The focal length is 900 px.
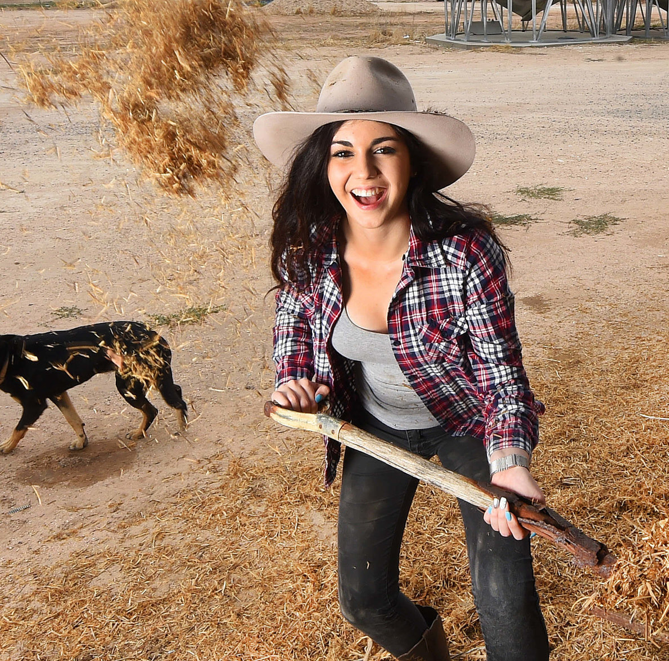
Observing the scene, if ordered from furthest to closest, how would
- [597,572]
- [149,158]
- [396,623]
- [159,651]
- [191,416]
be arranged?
[191,416] > [149,158] > [159,651] > [396,623] > [597,572]

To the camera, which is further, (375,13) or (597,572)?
(375,13)

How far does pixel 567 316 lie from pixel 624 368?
0.98 m

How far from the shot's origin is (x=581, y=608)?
358 centimetres

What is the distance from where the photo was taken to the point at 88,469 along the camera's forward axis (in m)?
5.25

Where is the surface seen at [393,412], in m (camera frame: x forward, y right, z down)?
(2.76, 0.19, 0.24)

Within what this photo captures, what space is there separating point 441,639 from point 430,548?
0.91 m

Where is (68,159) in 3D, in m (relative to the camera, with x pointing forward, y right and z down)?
(12.68, -3.60, -2.37)

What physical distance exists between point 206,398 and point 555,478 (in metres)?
2.43

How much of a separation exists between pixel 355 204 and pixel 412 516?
218 centimetres

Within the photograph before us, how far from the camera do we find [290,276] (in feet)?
9.34

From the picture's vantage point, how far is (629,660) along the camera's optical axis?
132 inches

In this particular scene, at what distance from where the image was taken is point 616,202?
9.51 m

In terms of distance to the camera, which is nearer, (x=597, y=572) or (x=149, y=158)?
(x=597, y=572)

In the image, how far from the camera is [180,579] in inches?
164

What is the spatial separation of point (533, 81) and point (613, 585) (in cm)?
1815

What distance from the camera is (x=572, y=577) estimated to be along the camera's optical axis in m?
3.82

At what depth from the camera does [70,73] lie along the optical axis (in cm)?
435

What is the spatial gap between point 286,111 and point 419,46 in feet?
85.2

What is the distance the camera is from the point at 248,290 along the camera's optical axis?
777cm

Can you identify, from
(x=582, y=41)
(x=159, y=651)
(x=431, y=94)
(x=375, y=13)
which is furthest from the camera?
(x=375, y=13)

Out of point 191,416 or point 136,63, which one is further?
point 191,416

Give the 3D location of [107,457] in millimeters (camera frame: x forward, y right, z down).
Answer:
(5357, -1249, 692)
